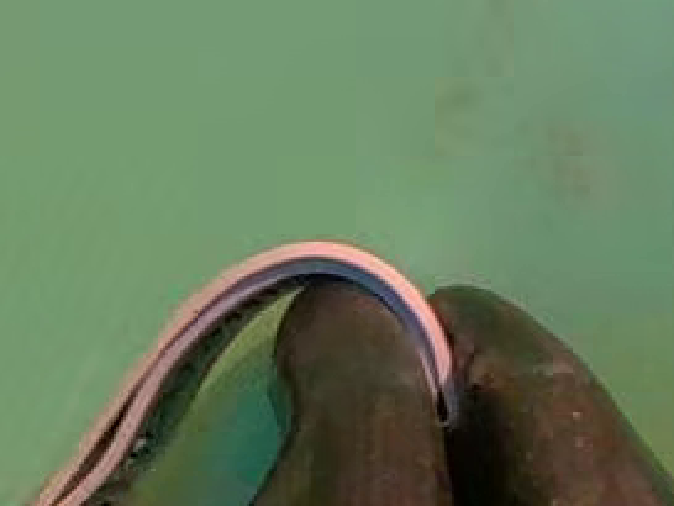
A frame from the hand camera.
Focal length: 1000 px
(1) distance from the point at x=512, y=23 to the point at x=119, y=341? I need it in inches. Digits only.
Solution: 2.4
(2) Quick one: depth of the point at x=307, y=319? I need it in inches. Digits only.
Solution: 3.5
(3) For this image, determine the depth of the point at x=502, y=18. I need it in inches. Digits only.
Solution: 4.4
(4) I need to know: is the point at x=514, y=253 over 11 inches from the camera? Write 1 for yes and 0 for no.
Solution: 0
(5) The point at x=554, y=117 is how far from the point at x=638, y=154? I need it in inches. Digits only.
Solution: 0.4
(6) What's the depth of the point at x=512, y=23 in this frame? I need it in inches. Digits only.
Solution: 4.4
